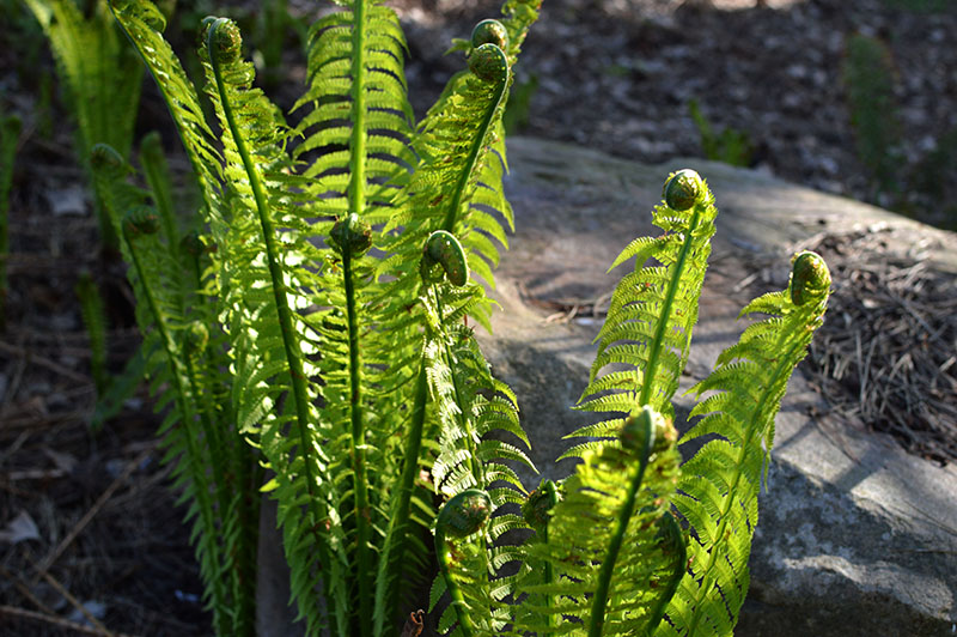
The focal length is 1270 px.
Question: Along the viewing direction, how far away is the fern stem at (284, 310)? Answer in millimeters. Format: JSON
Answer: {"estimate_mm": 793}

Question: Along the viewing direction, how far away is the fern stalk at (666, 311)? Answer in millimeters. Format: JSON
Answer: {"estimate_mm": 727}

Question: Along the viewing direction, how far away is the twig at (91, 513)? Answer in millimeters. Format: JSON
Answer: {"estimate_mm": 1267}

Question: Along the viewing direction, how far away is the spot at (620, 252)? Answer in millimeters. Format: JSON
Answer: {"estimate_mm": 1187}

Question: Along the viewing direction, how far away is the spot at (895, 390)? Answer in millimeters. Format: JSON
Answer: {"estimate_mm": 1015}

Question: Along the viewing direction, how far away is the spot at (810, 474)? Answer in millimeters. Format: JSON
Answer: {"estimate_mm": 883}

